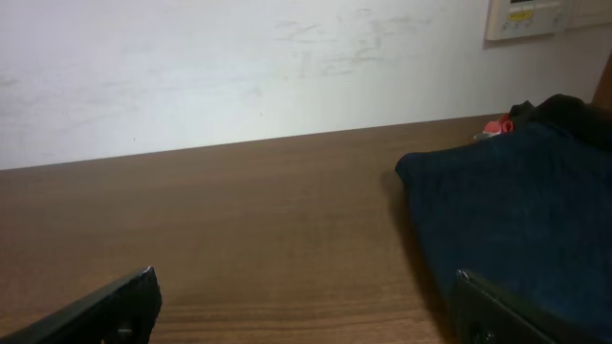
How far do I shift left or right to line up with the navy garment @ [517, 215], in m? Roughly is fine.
right 0.24m

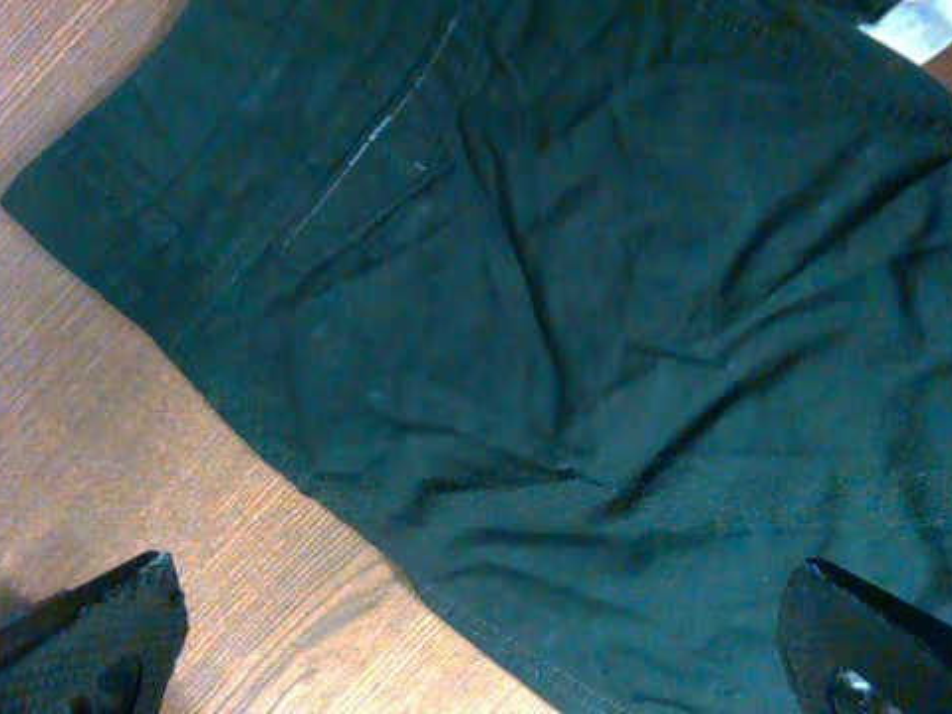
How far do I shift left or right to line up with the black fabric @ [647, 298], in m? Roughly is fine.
right 0.08m

